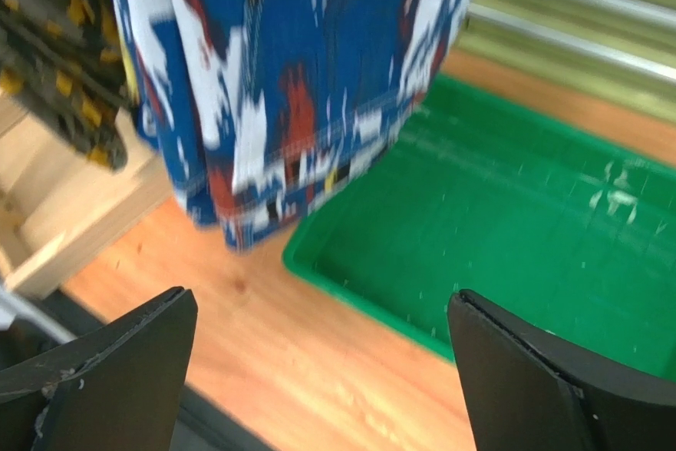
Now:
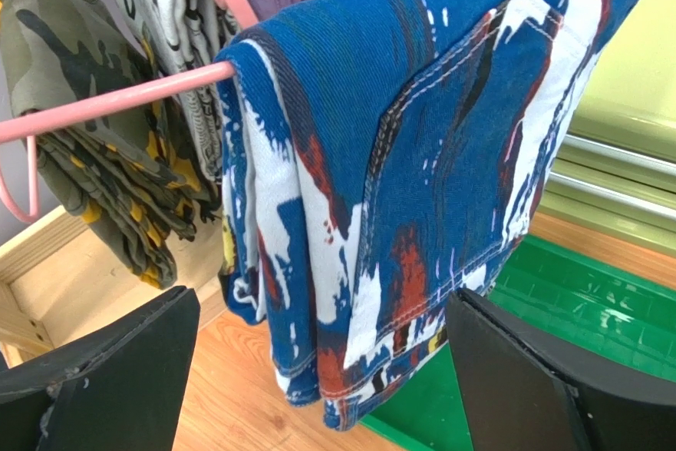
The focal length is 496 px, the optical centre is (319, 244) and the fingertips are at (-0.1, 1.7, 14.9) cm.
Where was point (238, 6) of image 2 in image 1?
out of view
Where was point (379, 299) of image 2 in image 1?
[265, 129]
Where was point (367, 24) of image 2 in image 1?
out of view
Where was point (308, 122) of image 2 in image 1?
out of view
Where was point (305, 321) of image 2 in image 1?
[192, 143]
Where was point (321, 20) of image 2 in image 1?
out of view
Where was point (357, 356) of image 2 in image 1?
[245, 182]
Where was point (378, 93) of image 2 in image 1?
out of view
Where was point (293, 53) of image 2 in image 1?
out of view
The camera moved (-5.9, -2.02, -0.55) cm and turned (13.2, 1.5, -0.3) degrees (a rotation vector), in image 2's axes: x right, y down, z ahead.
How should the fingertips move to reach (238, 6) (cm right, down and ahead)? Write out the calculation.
Match in image 1: out of view, so can't triangulate
Depth by eye ≈ 26.5 cm
Right of the camera = (x - centre x) · depth / focal length = (238 - 319) · 26.5 / 496 = -4.3 cm
Down from the camera = (y - centre y) · depth / focal length = (6 - 244) · 26.5 / 496 = -12.7 cm
From the fingertips = (right, down, depth) - fingertips = (-4.3, -12.7, 26.5) - (-0.1, 1.7, 14.9) = (-4.2, -14.4, 11.6) cm
If I closed now, would that point be between the fingertips? no
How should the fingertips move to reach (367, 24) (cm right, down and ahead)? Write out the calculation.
Match in image 1: out of view, so can't triangulate
Depth by eye ≈ 14.5 cm
Right of the camera = (x - centre x) · depth / focal length = (367 - 319) · 14.5 / 496 = 1.4 cm
Down from the camera = (y - centre y) · depth / focal length = (24 - 244) · 14.5 / 496 = -6.4 cm
From the fingertips = (right, down, depth) - fingertips = (1.4, -6.4, 14.5) - (-0.1, 1.7, 14.9) = (1.5, -8.1, -0.4) cm
If I closed now, would that point be between the fingertips? no
